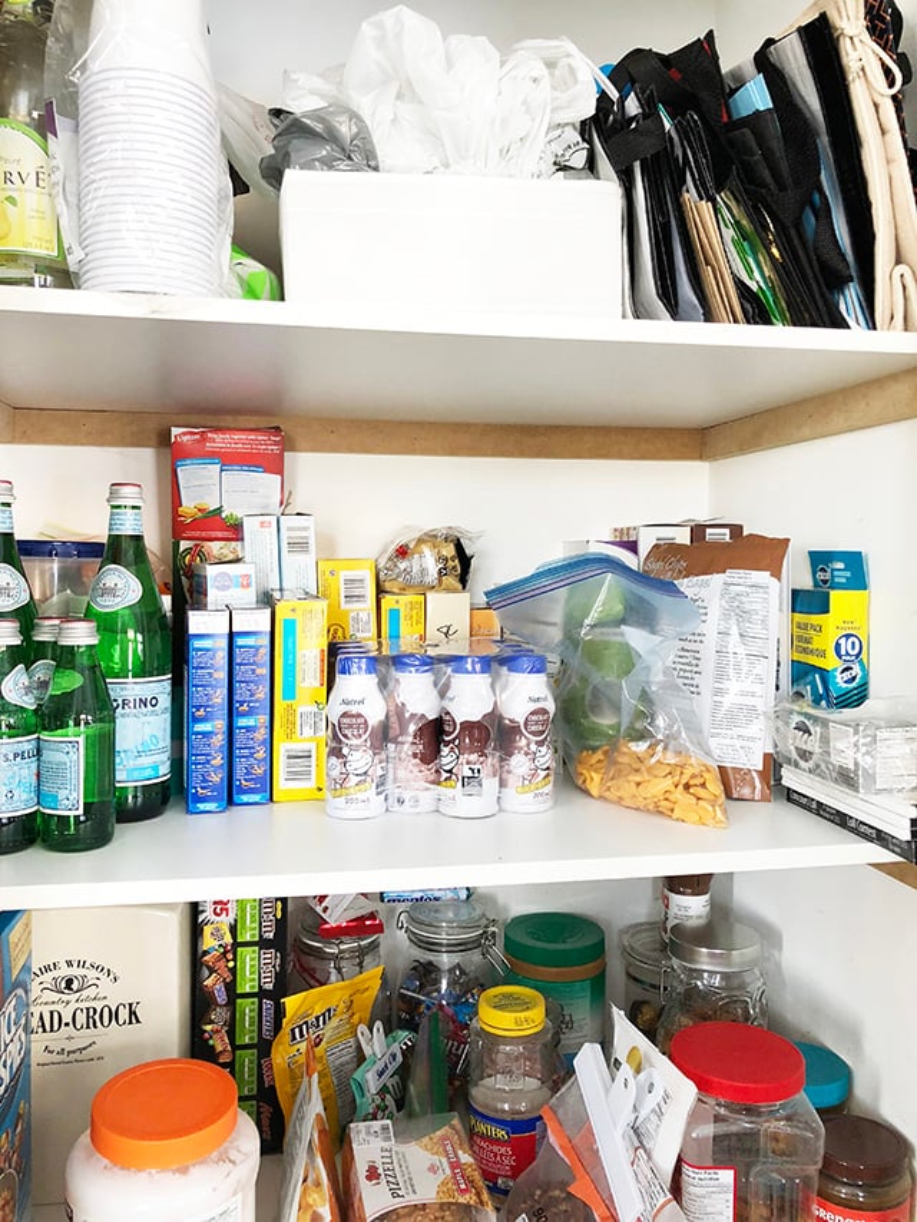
(1) Depth reading at point (x=338, y=5)? Answer in cm. Digits only.
Solution: 125
(2) depth from camera for the zip-top plastic bag at (x=619, y=682)
Answer in cm. Digits only.
Solution: 113
(3) I'd like the distance from the camera to the white storage bin at (x=452, y=245). Answer in cm. Digits only.
Solution: 98
(4) is the glass jar with metal clasp at (x=447, y=974) further away than 60 centimetres from cam
Return a boolean.
Solution: True
(5) What distance is the green sparkling water bottle at (x=135, y=659) from the camera at? Answer in cm. Digits only.
Solution: 104
(6) depth from camera for point (x=559, y=302)
Answer in cm. Digits only.
Solution: 100
(7) So how far away from us is point (x=463, y=277) in this picture? Answer in cm. Digits only.
Solution: 99
(8) need distance the glass jar with metal clasp at (x=447, y=974) to point (x=463, y=277)
Answer in cm. Digits only.
Solution: 64
